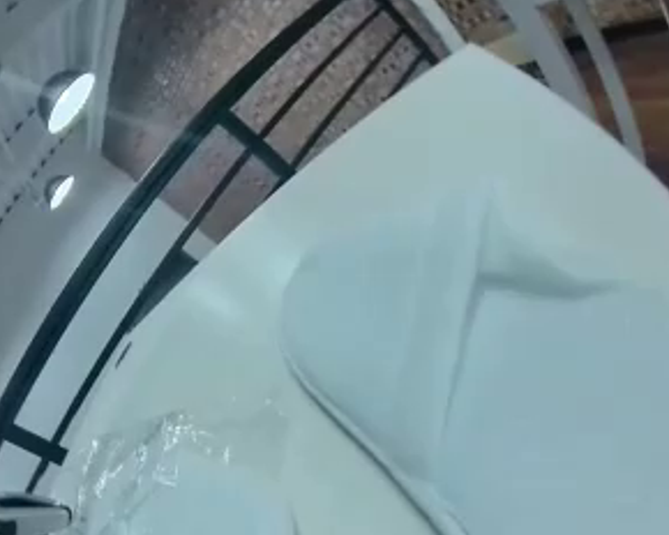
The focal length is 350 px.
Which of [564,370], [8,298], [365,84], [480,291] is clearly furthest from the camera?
[8,298]

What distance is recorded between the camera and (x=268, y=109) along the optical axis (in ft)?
11.078

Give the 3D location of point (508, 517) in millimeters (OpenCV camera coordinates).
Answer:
(51, 61, 76)

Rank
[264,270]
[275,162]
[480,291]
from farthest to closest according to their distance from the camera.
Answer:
[275,162], [264,270], [480,291]

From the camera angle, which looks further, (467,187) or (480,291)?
(467,187)

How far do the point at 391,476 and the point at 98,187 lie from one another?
255.17 inches

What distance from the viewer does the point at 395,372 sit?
0.464 feet

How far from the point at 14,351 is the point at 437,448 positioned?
6125mm

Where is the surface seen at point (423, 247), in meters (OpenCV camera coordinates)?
(0.045, -0.011, 0.189)

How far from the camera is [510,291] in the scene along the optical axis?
5.29 inches

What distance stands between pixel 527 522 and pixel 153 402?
1.119ft

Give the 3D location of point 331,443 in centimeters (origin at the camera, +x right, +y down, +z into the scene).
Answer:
(0.1, 7.2, 13.3)

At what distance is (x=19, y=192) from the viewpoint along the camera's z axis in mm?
4227

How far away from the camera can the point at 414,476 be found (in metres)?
0.102

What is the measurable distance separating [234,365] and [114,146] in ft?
19.927

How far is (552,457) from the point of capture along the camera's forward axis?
82mm

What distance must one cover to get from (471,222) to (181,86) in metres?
4.147

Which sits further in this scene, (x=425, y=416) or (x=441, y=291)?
(x=441, y=291)

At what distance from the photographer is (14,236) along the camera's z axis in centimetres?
414.6

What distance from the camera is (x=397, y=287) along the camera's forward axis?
0.180m

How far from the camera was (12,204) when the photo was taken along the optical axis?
4173mm

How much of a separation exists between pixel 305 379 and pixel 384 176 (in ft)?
0.567

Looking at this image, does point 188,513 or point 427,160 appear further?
point 427,160
